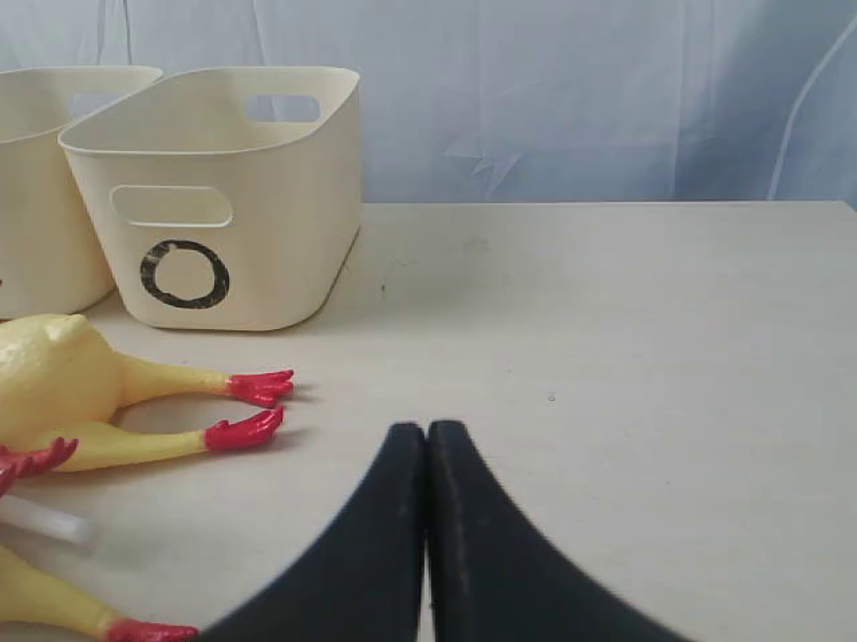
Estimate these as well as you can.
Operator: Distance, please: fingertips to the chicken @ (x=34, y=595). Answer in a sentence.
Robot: The Euclidean distance from the gripper fingertips to the chicken @ (x=34, y=595) is 25.5 centimetres.
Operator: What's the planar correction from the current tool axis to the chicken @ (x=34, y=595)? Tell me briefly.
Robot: Go 16.6 centimetres to the left and 15.0 centimetres down.
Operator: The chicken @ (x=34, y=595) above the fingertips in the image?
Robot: No.
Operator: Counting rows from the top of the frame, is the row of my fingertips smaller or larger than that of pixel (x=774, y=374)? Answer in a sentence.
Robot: The row number is larger for the fingertips.
